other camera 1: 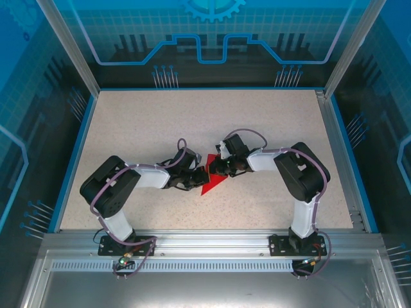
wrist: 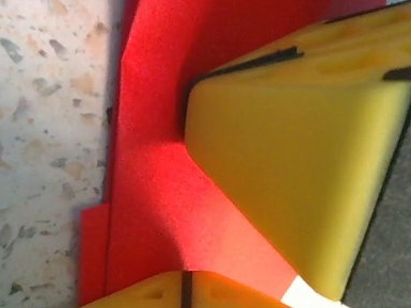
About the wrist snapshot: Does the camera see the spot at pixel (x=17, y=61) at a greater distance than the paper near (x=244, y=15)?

no

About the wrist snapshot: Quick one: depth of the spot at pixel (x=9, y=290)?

approx. 0.066 metres

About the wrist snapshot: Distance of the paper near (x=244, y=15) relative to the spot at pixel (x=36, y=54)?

approx. 0.044 metres

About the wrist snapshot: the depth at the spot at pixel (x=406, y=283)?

approx. 0.061 metres

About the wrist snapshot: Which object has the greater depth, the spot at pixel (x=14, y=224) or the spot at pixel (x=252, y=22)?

the spot at pixel (x=252, y=22)

